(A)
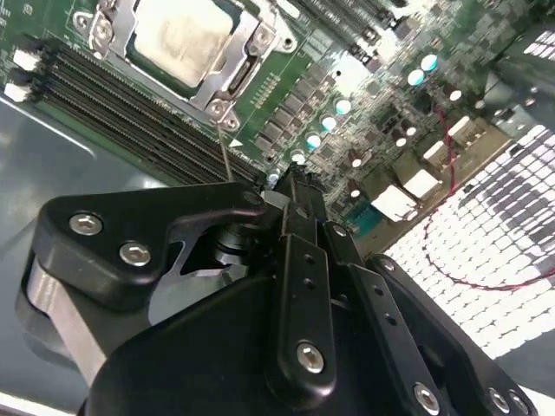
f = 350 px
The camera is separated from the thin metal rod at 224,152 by 21.4 cm.
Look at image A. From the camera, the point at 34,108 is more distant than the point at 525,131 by 3.4 cm.
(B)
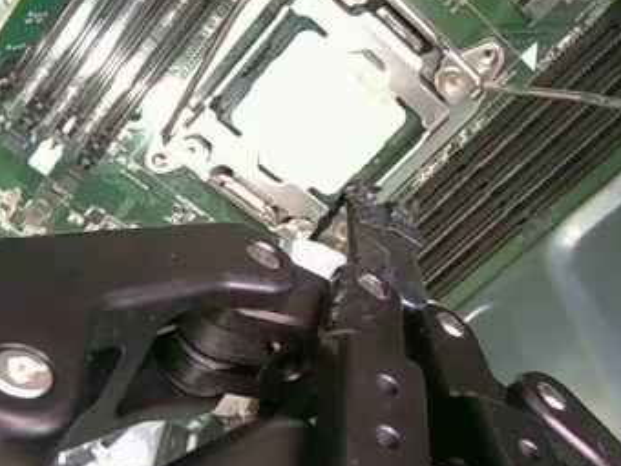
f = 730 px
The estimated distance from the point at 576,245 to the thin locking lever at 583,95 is 5.2 cm.
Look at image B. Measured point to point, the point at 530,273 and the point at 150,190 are 13.4 cm apart.
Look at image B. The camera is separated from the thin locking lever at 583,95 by 22.6 cm.
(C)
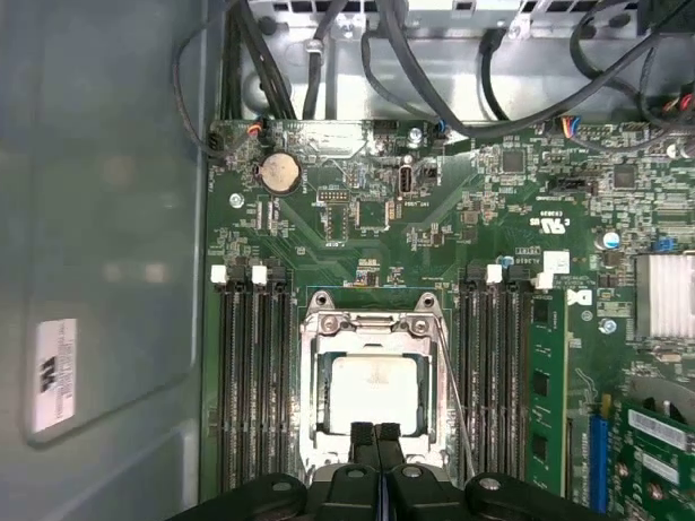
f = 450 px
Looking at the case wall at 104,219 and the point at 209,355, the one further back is the point at 209,355.
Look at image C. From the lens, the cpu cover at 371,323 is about 22.8 cm away.
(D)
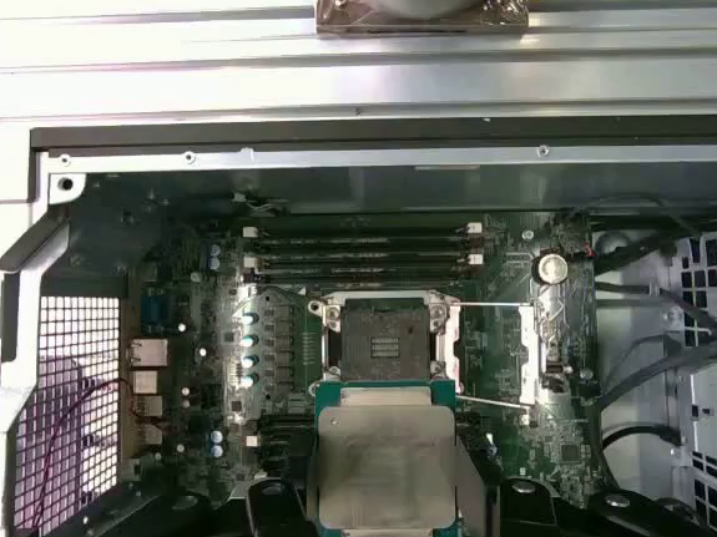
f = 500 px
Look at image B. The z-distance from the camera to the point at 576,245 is 24.8 cm.
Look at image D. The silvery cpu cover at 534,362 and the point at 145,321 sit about 25.9 cm from each other.
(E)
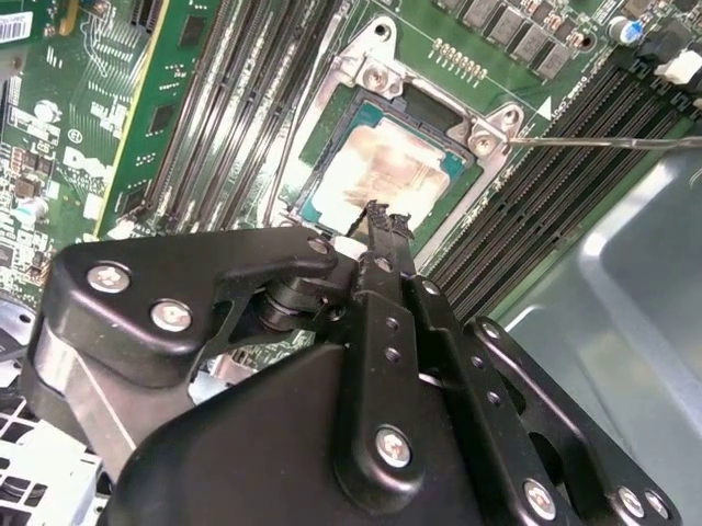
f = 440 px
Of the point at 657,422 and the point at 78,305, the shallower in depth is the point at 78,305.
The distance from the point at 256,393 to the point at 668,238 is 16.3 cm.
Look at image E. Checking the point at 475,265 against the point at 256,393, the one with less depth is the point at 256,393.
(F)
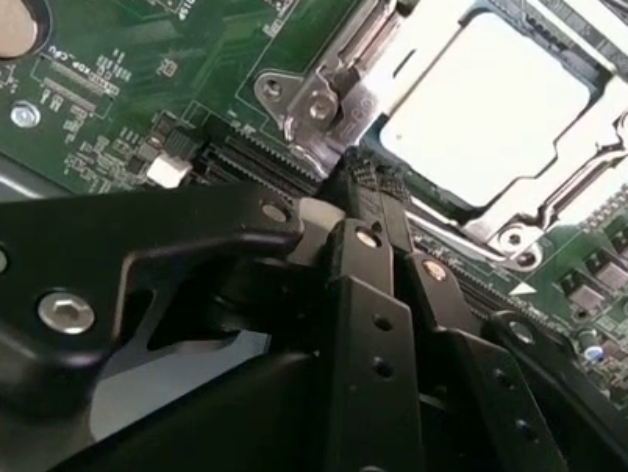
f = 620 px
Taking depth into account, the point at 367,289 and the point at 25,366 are 5.2 cm apart.
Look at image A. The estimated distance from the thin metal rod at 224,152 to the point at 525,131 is 16.3 cm.
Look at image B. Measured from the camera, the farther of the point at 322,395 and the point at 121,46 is the point at 121,46.
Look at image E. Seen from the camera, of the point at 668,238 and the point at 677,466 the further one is the point at 668,238.
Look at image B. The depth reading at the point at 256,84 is 22.1 cm.
